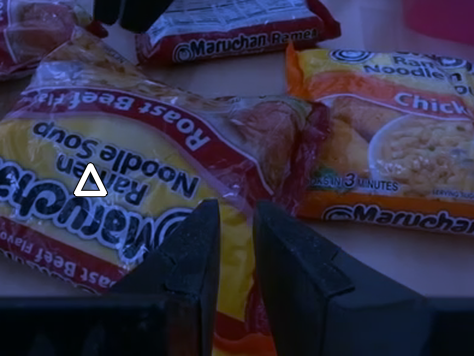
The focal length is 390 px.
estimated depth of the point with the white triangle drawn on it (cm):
14.1
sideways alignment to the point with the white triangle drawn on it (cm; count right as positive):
-5.0
